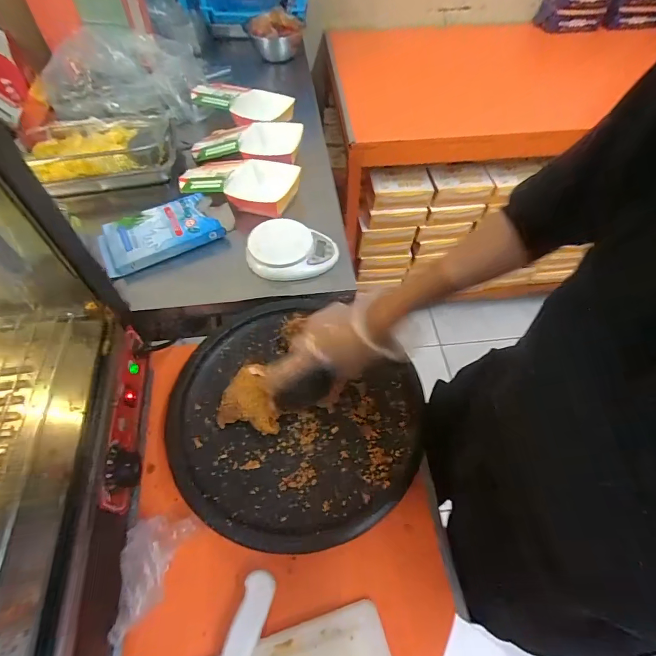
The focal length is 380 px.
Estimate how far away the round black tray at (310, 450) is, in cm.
52.5
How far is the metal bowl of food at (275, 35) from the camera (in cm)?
108.7
